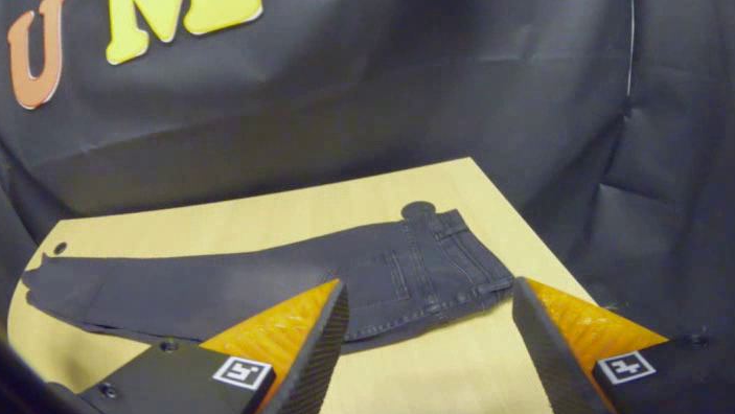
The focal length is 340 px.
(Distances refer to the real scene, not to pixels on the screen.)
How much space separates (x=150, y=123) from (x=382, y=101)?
1.488 ft

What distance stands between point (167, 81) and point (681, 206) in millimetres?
1140

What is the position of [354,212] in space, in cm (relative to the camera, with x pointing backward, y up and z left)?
(-54.3, -1.1, 2.1)

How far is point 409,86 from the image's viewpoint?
1.773 feet

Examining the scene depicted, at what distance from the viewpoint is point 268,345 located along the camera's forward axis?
0.099 metres

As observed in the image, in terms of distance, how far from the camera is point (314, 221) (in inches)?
21.32

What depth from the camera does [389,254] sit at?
425 mm

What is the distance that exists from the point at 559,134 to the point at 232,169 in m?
0.674

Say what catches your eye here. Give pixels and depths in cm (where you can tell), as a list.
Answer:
- cuffs (42,276)
- waist (456,257): 38.7 cm
- light wood worktop (425,413)
- jeans (246,289): 42.2 cm

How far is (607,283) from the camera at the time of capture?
2.686 feet

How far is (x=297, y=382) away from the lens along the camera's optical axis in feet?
0.267

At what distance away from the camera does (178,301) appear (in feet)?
1.331

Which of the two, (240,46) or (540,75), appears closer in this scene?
(240,46)

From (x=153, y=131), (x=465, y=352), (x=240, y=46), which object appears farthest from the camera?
(x=153, y=131)

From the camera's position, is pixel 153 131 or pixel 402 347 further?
pixel 153 131

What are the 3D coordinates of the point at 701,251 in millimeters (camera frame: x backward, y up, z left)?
(-527, -189, -814)

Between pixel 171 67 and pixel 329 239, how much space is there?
426 mm

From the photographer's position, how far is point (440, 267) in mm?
383
